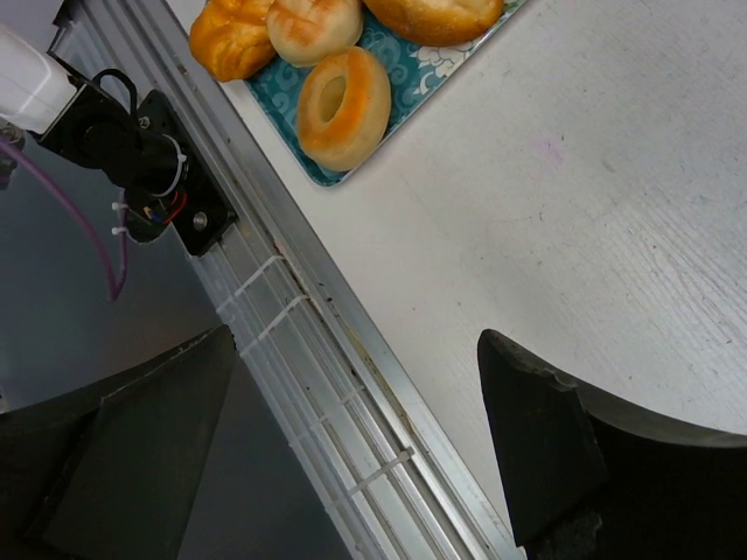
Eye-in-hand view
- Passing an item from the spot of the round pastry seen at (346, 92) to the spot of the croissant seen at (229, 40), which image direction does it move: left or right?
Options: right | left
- left
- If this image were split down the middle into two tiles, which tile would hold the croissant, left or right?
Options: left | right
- left
